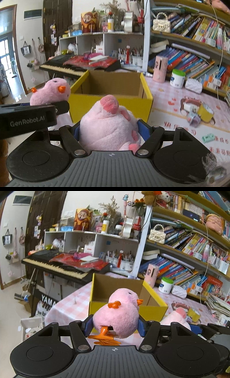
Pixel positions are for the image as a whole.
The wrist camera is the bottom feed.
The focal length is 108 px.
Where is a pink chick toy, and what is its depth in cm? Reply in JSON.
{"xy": [119, 314], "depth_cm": 11.2}
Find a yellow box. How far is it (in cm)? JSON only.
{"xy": [150, 312], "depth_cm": 30.5}
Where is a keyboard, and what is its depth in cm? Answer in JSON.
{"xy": [57, 265], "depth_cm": 73.7}
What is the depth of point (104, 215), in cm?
90.3
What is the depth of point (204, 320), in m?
0.479
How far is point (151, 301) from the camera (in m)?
0.408
